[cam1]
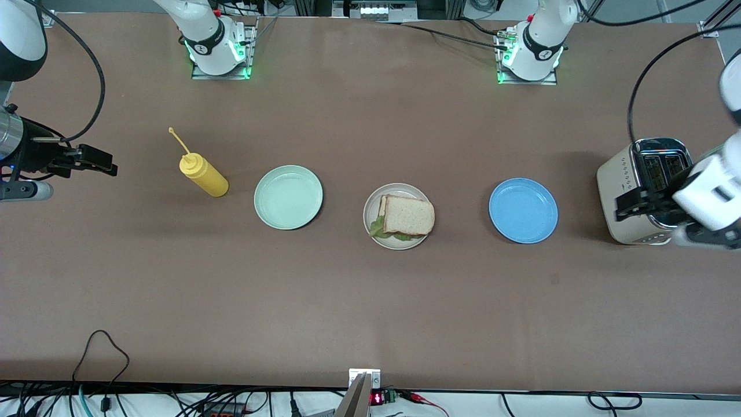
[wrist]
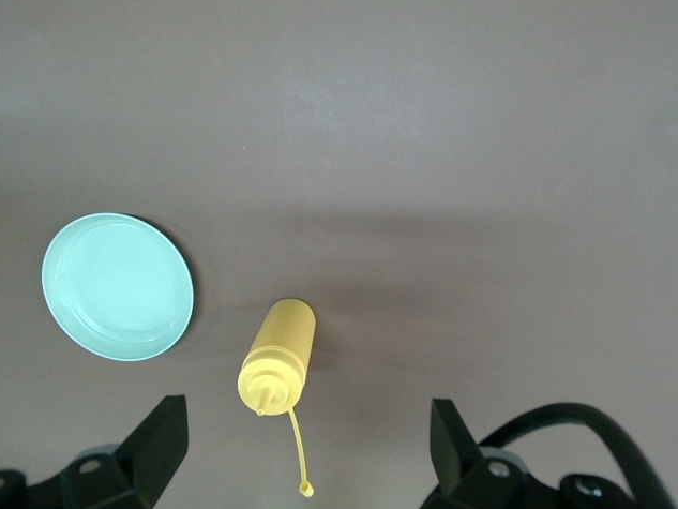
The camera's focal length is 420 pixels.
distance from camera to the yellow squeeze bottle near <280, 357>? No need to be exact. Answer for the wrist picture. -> 39 cm
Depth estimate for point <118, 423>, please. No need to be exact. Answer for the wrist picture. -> 61 cm
